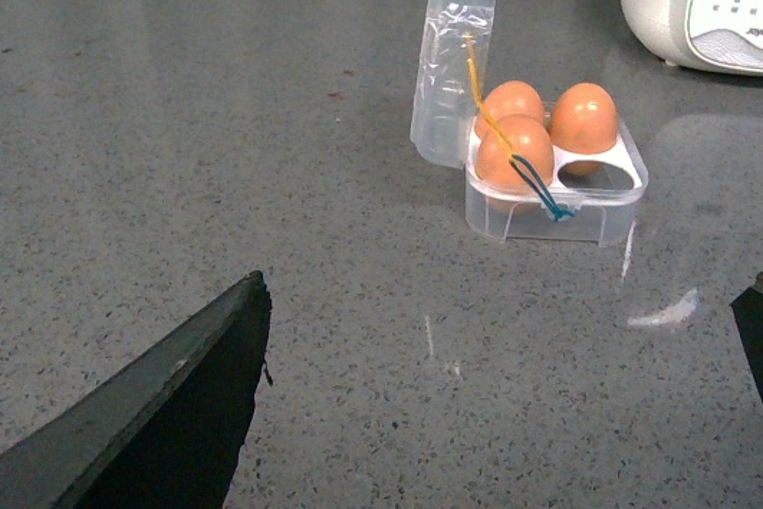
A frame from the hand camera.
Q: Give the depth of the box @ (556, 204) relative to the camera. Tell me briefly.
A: 30.2 cm, roughly.
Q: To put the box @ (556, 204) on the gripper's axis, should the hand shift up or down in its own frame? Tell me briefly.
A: It's down.
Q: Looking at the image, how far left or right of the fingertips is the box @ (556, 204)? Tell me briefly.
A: Just about 4.7 cm to the right.
